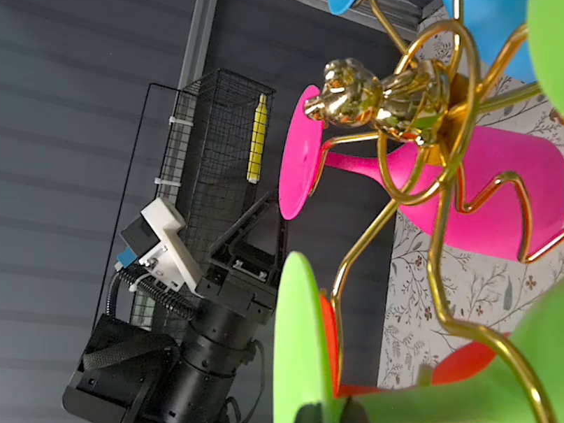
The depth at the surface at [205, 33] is 750 mm.
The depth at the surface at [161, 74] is 756 mm.
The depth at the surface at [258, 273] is 391 mm.
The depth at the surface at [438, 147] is 168 mm.
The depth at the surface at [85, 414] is 412 mm.
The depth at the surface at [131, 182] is 741 mm.
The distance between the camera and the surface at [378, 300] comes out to 831 mm.
